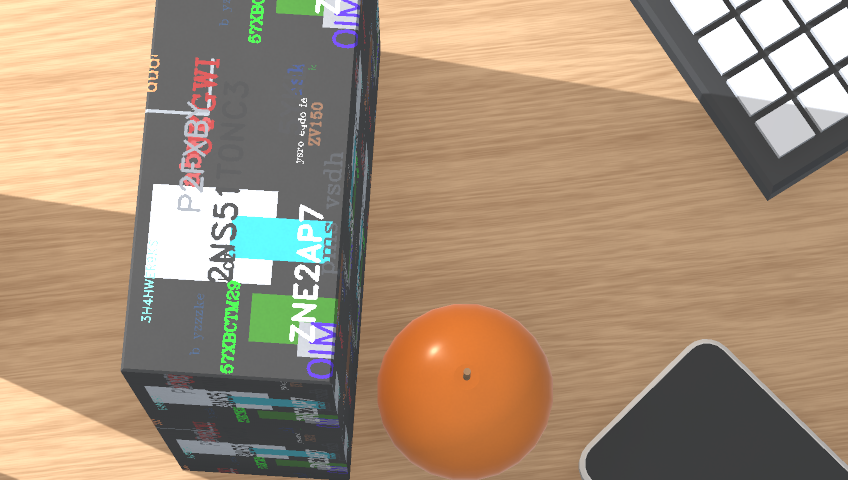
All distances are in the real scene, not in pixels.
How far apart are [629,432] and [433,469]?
0.078m

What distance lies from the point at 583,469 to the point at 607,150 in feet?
0.404

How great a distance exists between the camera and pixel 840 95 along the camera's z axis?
3.004 ft

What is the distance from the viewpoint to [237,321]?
71.2cm

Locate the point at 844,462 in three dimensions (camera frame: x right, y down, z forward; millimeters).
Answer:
(153, 81, 894)

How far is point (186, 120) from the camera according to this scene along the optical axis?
72.6 centimetres

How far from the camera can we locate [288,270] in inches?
28.16

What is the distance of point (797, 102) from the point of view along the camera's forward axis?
91.8 centimetres

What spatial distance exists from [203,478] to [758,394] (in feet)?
0.673

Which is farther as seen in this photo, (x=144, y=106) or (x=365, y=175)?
(x=144, y=106)

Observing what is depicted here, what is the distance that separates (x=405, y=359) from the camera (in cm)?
85.8

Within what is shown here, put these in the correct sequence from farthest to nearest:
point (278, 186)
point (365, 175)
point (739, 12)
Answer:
point (739, 12) → point (365, 175) → point (278, 186)

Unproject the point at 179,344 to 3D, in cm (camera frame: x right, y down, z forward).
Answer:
(-7.1, 3.0, 71.0)

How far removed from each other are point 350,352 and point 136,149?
5.81 inches

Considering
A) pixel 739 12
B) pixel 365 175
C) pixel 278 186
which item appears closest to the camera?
pixel 278 186

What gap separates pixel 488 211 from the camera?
36.31 inches

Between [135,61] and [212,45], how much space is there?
0.210 m

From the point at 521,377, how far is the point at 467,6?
164 mm

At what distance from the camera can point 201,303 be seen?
0.713m

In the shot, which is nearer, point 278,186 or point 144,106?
point 278,186

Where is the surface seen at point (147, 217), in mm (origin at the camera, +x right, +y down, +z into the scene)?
(-81, -7, 719)

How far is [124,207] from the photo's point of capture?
92.2 cm

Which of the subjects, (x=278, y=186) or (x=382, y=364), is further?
(x=382, y=364)
